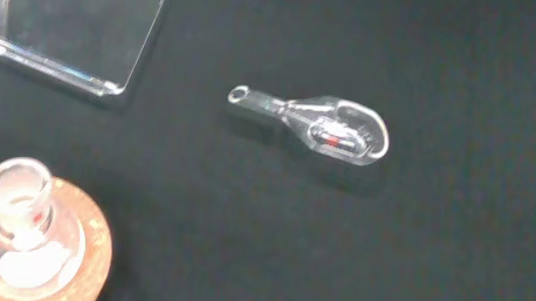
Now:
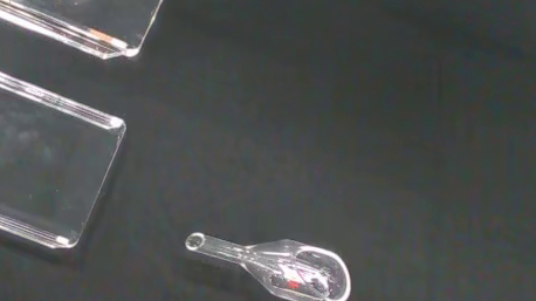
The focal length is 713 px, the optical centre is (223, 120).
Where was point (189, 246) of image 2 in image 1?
[231, 98]
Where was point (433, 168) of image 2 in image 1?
[468, 43]
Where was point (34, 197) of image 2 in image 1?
[81, 46]
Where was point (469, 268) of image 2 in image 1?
[501, 136]
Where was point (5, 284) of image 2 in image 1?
[56, 122]
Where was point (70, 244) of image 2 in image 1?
[117, 91]
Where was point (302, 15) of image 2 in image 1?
out of view
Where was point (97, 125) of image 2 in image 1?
out of view
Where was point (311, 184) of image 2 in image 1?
[349, 51]
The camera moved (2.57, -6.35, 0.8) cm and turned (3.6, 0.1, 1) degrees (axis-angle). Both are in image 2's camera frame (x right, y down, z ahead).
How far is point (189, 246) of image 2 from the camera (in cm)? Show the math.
Same point in image 1: (231, 98)
Lens distortion: small
Corrected for the turn = (231, 98) rotated by (-3.6, -0.1, -1) degrees = (230, 143)
Parallax in y = 143 - 246 = -103 px
Pixels from centre = 143 - 120 = 23 px
Depth = (focal length × move down - pixels from centre × move ahead) / parallax = (713 × (-6.35) - 23 × 0.8) / (-103) = (-4527.55 - 18.4) / (-103) = -4545.95 / (-103) = 44.1 cm
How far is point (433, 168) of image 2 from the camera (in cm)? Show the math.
Same point in image 1: (468, 43)
Lens distortion: small
Corrected for the turn = (468, 43) rotated by (-3.6, -0.1, -1) degrees = (464, 84)
Parallax in y = 84 - 168 = -84 px
Pixels from centre = 84 - 120 = -36 px
Depth = (focal length × move down - pixels from centre × move ahead) / parallax = (713 × (-6.35) - (-36) × 0.8) / (-84) = (-4527.55 - (-28.8)) / (-84) = -4498.75 / (-84) = 53.6 cm
